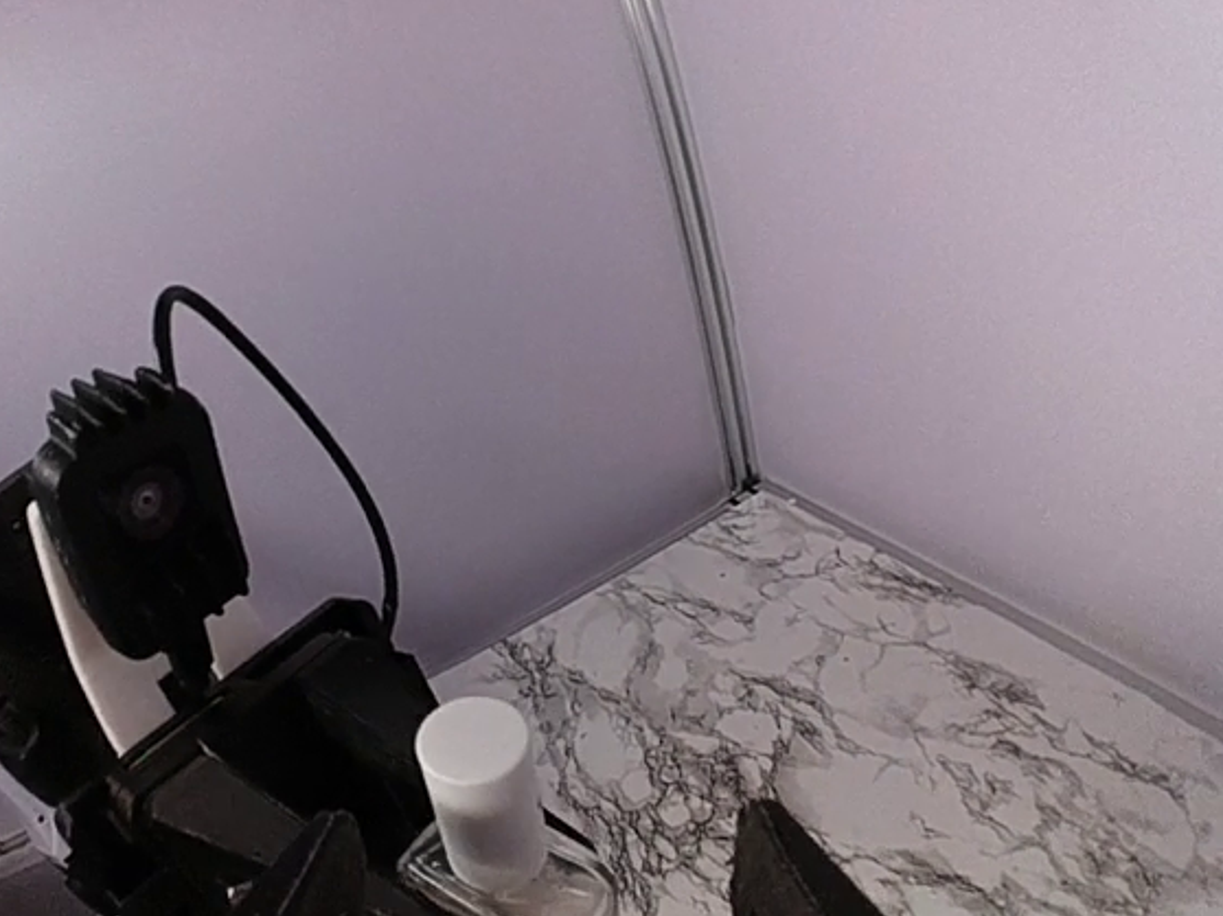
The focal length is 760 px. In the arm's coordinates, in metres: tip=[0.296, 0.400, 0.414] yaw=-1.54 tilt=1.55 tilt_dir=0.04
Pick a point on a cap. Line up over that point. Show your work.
Cap: at (483, 785)
Going straight down, the gripper lands at: (547, 845)
Gap right in the picture ≈ -0.005 m
Gap up in the picture ≈ 0.000 m
Picture right, in the arm's axes = (cos(yaw), sin(yaw)) = (cos(-1.54), sin(-1.54)) = (0.031, -1.000)
Picture up, in the arm's axes = (-sin(yaw), cos(yaw)) = (1.000, 0.031)
Move = gap right * picture right + gap up * picture up = -0.005 * (0.031, -1.000) + 0.000 * (1.000, 0.031) = (0.000, 0.005) m
Target = tip + move = (0.296, 0.400) + (0.000, 0.005) = (0.296, 0.405) m
Distance to move = sqrt(0.000^2 + 0.005^2) = 0.005 m
Already lined up (within 0.02 m)? 0.005 < 0.02, so yes
